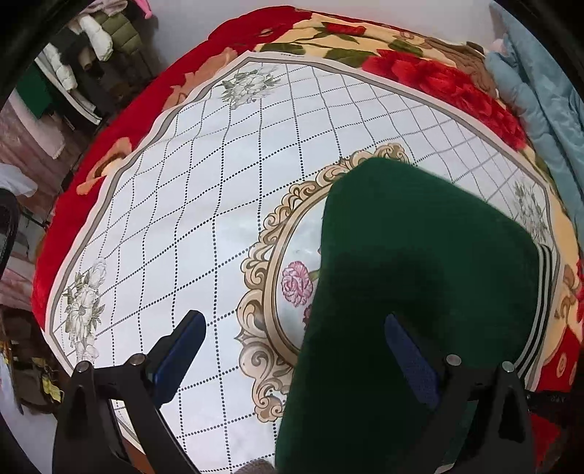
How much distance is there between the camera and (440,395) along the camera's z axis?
0.050 m

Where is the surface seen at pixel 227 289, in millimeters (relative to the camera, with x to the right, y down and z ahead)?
(-72, 45, 231)

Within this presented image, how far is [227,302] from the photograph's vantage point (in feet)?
0.741

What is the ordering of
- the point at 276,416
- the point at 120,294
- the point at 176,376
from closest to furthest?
1. the point at 176,376
2. the point at 276,416
3. the point at 120,294

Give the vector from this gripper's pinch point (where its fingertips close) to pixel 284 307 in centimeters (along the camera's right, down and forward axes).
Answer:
(-1.0, 2.6, 9.2)

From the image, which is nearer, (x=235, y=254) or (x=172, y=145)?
(x=235, y=254)

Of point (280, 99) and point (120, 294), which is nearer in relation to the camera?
point (120, 294)

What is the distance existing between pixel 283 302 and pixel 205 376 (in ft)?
0.403

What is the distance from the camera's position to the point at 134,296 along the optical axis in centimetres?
23.1

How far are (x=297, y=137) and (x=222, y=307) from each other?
247 mm

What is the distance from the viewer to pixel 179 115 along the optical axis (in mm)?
335

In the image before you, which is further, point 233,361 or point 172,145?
point 172,145

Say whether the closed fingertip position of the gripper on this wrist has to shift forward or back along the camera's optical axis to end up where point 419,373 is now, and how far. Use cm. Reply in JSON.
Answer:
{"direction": "back", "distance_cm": 6.3}

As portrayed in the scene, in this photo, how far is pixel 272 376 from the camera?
0.653ft

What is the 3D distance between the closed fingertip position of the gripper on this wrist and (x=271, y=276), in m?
0.106

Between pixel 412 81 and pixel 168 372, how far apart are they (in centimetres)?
60.3

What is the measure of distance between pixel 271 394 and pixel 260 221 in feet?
0.629

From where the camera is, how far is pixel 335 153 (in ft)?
0.917

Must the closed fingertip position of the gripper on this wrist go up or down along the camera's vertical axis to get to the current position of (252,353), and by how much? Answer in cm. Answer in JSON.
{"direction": "down", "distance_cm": 7.4}

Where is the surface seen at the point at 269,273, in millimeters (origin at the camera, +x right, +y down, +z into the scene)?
(-26, 28, 235)

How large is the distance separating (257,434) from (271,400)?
0.049 meters

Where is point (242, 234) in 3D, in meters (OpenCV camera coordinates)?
(-0.059, -0.014, 0.249)

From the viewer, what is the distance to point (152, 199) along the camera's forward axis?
0.909ft

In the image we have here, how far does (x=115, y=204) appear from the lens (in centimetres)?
28.3

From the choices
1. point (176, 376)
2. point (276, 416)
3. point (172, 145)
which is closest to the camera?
point (176, 376)

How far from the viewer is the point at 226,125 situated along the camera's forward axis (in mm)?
313

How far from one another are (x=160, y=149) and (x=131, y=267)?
20.8 centimetres
